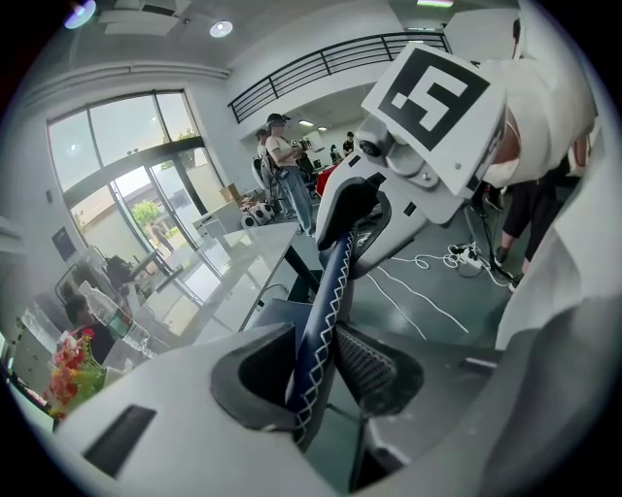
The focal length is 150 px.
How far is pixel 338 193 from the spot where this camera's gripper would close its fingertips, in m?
0.111

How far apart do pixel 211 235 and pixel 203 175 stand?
6.280ft

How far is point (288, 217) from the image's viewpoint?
301.4 cm

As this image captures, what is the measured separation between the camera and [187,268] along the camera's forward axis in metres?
0.544

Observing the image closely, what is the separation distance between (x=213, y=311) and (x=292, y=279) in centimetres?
118.8

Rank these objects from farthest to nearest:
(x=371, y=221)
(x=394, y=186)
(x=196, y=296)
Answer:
1. (x=371, y=221)
2. (x=196, y=296)
3. (x=394, y=186)

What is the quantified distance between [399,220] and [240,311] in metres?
0.294

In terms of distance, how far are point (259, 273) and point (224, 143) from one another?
493.4 centimetres

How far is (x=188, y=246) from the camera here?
283.8 centimetres

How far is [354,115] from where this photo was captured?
443.7 centimetres

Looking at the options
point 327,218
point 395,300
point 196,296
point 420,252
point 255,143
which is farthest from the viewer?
point 255,143

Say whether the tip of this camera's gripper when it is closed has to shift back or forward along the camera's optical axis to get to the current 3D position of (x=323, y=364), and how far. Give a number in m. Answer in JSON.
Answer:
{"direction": "back", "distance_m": 0.026}

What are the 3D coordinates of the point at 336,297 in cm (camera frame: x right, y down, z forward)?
(1.9, 4.0, 11.5)

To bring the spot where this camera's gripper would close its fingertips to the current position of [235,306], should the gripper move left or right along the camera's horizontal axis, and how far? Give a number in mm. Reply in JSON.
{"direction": "left", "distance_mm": 168}

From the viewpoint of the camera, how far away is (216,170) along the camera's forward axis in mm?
3434

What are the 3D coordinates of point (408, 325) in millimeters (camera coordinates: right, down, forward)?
(579, 469, 739)

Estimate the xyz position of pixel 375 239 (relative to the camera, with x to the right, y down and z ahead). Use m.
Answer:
(0.053, -0.008, 0.118)

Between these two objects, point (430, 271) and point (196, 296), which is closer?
point (196, 296)

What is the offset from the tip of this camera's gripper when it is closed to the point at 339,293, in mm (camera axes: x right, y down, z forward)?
(14, -16, 8)

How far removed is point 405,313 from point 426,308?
0.144 meters

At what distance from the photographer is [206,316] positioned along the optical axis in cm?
26.6

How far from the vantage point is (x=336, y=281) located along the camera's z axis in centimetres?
12.4

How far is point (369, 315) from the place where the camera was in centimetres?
88.3

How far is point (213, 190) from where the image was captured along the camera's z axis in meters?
3.409

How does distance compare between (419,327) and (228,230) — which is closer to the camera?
(419,327)

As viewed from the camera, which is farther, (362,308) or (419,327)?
(362,308)

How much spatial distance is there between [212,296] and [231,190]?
394.0 cm
